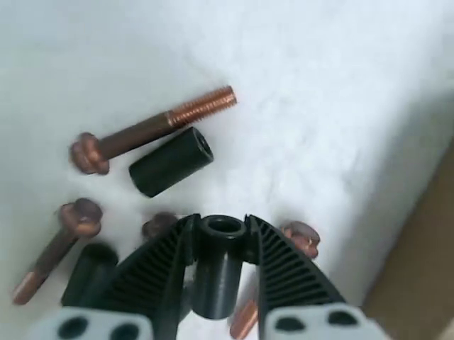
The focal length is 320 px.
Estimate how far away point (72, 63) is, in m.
0.140
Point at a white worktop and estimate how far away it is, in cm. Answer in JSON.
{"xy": [319, 85], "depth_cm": 13.8}
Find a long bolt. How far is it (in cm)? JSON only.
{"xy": [150, 127], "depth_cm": 13.6}
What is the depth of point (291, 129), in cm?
14.4
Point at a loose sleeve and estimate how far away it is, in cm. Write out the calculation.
Position in the image: (171, 161)
Opposite edges: (135, 184), (206, 141)
Span in pixels = √((206 - 135)² + (184 - 141)²) = 83 px
Real span ≈ 3.6 cm
Depth = focal length × real span / span in pixels = 320 × 3.6 / 83 = 13.9 cm
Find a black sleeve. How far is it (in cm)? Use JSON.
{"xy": [213, 287], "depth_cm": 12.2}
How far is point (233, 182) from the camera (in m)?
0.153
